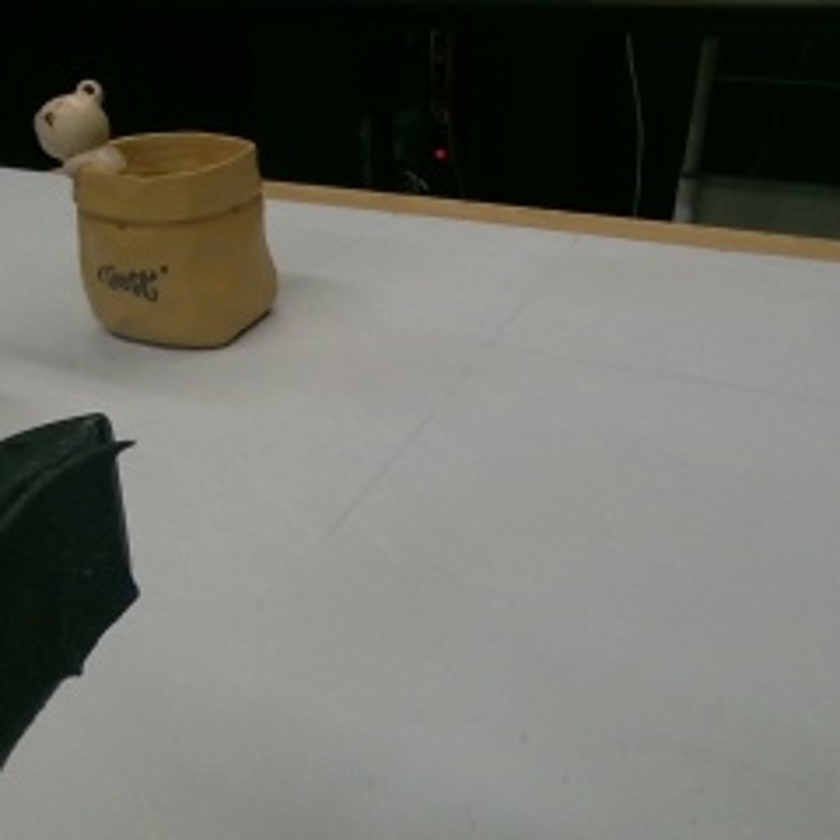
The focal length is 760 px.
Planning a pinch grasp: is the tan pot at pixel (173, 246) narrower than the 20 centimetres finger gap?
Yes.

